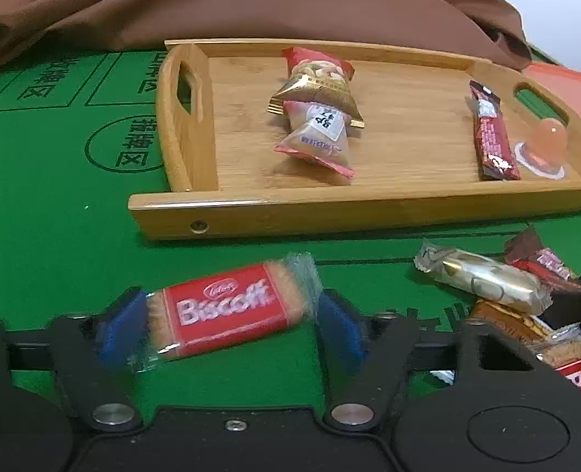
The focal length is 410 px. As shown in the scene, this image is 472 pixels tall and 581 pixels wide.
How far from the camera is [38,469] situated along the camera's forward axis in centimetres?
4.2

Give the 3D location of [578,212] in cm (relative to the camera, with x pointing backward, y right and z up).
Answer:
(-25.5, 22.2, 1.1)

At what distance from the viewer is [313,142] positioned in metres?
0.219

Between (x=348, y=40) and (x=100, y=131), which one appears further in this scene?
(x=348, y=40)

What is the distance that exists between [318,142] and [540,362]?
0.169 m

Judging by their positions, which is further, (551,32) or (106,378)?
(551,32)

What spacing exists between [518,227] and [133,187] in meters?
0.241

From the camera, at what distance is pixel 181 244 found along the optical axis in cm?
19.6

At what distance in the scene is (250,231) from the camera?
0.196 m

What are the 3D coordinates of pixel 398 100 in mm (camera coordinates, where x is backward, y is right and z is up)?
(-328, 95, 114)

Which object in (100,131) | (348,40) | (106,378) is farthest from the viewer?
(348,40)

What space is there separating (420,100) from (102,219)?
0.909ft

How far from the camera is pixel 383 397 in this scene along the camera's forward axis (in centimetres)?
7.0

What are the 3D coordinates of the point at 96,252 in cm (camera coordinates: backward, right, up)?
(-18.5, -9.5, -1.0)

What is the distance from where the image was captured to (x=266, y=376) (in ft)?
0.497

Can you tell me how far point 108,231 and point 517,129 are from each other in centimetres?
34.0

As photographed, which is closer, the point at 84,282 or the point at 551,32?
the point at 84,282

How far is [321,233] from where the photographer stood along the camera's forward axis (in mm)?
210

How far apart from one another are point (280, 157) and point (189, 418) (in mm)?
198

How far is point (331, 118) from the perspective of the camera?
229mm

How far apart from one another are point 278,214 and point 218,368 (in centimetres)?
7.6

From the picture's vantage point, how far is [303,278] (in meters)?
0.173

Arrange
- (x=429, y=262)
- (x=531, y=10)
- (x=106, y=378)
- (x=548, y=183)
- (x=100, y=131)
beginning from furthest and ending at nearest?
(x=531, y=10)
(x=100, y=131)
(x=548, y=183)
(x=429, y=262)
(x=106, y=378)
